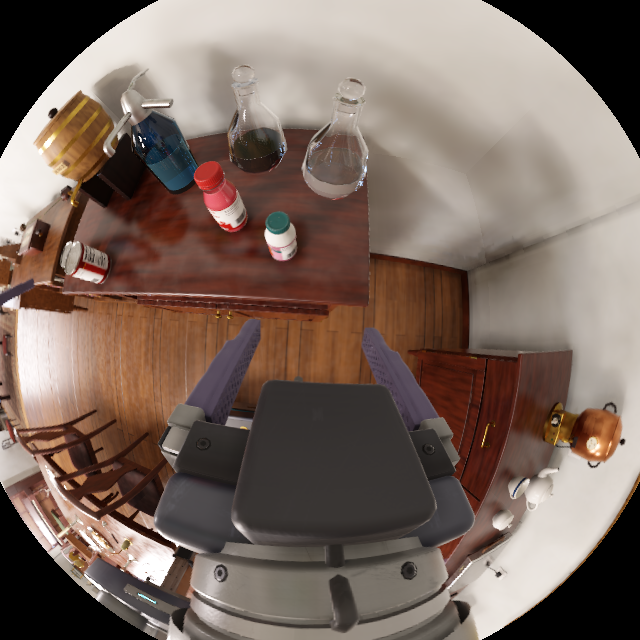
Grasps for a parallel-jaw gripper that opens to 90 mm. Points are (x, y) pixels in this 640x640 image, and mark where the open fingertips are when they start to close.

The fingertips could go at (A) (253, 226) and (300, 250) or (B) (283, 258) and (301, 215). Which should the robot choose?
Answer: A

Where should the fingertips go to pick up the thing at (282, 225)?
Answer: [[262, 225], [298, 240]]

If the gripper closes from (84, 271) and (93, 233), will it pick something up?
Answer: No

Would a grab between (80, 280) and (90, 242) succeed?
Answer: Yes

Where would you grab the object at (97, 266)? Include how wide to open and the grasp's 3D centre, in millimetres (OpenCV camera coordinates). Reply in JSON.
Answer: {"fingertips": [[76, 280], [89, 242]], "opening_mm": 90, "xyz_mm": [-531, -130, 256]}

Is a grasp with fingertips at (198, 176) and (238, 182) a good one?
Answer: Yes

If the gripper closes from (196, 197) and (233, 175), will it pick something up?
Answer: Yes

